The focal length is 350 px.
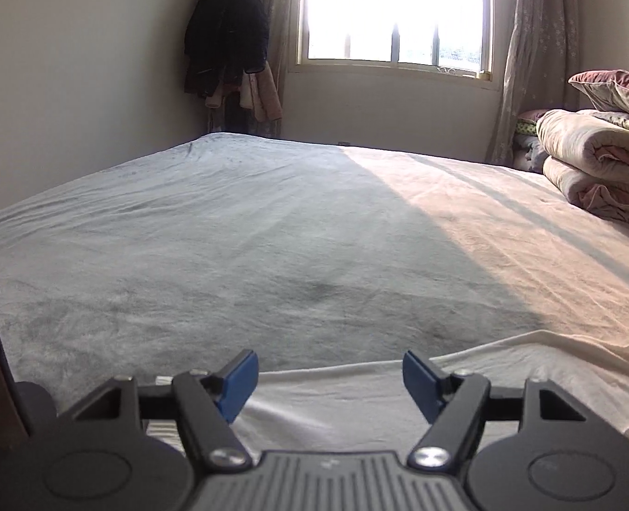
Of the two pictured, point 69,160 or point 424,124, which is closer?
point 69,160

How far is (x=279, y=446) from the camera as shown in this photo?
0.179 m

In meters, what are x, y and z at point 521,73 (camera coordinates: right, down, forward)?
(1.295, -1.187, 1.711)

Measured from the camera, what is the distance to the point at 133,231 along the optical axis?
48.2 centimetres

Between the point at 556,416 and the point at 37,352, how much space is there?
0.350 meters

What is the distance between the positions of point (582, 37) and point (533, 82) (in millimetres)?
618

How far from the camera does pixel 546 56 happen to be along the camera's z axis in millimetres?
1675

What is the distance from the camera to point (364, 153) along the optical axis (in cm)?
122.7

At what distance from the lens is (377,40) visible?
216.7 cm

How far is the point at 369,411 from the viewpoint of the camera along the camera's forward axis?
0.678 feet

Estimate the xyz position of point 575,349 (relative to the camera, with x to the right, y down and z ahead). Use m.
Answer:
(0.244, 0.085, 0.250)

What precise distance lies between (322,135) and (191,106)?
37.72 inches

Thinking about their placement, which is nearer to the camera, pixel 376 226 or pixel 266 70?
pixel 376 226

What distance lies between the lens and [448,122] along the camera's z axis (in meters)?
2.152

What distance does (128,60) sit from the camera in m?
1.526

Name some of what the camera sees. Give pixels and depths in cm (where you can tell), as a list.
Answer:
- cream-white garment (348, 400): 21.4 cm
- rolled quilt (623, 170)
- grey bed cover (241, 249): 42.7 cm
- bright window (395, 7)

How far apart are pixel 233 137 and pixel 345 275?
1.297 m

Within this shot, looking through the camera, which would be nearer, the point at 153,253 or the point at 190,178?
the point at 153,253
